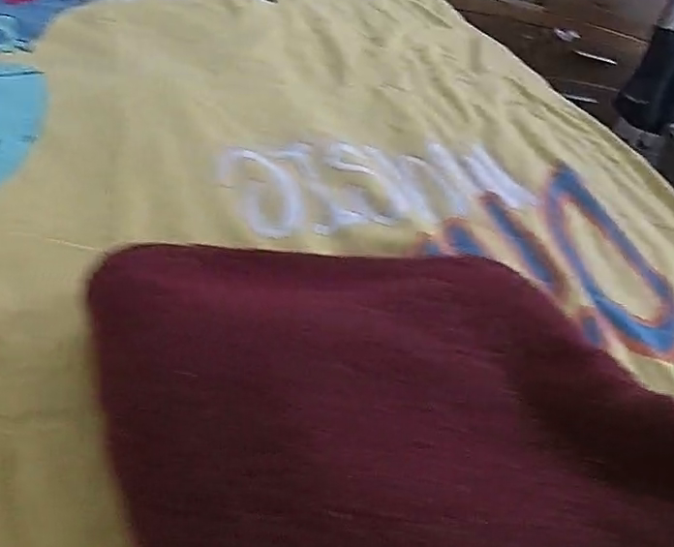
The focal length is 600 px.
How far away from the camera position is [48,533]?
242 millimetres

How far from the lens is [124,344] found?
26.0 cm

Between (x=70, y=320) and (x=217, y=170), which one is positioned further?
(x=217, y=170)

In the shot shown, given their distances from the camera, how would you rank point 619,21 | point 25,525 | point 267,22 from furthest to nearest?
point 619,21 → point 267,22 → point 25,525

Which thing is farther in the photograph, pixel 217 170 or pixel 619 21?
pixel 619 21

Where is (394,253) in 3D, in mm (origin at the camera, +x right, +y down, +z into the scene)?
(43, -15, 445)

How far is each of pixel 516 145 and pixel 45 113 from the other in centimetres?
49.5

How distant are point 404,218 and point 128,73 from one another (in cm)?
36.3

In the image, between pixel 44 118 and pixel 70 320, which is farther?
pixel 44 118

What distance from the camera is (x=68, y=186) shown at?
449 millimetres

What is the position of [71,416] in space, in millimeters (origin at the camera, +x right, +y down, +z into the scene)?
(-144, 69, 291)

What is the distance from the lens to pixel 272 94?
0.610m

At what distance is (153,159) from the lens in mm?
489

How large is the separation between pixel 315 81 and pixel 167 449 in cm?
52.0

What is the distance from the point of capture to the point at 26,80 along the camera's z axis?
58.0 cm

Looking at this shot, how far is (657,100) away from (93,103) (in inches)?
61.65

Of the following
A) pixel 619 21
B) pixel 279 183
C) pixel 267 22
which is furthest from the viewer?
pixel 619 21

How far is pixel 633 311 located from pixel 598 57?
154.4cm

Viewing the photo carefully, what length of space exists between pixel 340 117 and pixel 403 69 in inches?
7.46

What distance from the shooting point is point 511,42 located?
1594mm

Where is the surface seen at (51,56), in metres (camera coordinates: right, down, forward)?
(-0.345, -0.276, 0.630)

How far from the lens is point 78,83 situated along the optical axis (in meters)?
0.581

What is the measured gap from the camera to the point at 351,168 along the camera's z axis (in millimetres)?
525
